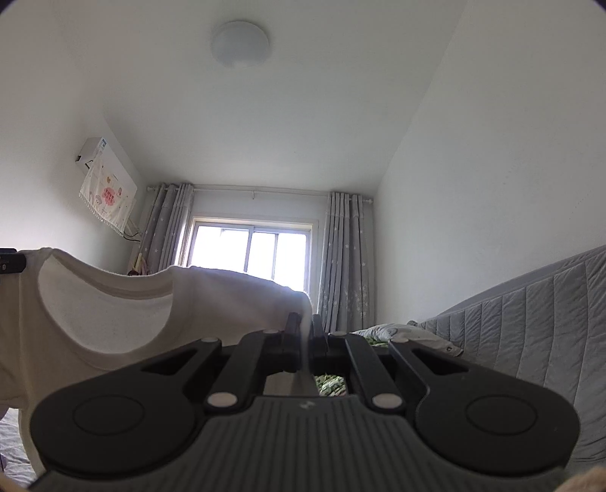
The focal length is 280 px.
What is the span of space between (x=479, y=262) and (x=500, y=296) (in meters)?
0.289

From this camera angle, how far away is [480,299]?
1.029 m

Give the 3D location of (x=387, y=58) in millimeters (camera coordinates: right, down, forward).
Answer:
(548, -1285, 1493)

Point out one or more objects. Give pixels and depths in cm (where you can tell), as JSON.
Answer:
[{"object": "pillow", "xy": [402, 333]}, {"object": "grey quilted headboard", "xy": [530, 322], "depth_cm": 66.6}, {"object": "air conditioner", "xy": [106, 182], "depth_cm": 196.8}, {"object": "bright window", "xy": [250, 254]}]

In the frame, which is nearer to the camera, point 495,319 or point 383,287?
point 495,319

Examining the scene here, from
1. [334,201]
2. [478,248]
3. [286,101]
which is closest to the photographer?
[478,248]

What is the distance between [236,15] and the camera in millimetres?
1238

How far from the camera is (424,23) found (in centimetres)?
117.6

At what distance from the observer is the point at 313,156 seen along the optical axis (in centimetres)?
257.1

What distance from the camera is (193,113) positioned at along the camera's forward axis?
2.041m

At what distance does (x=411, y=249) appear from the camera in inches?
79.18

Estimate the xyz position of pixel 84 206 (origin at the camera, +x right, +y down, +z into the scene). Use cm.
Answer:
(-192.7, -39.3, 188.3)

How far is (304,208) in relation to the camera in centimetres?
312.9

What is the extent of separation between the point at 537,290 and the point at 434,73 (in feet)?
5.377

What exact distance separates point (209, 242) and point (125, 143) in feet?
4.830

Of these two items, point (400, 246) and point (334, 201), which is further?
point (334, 201)

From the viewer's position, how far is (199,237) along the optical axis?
3086mm

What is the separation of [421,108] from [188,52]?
175.8cm
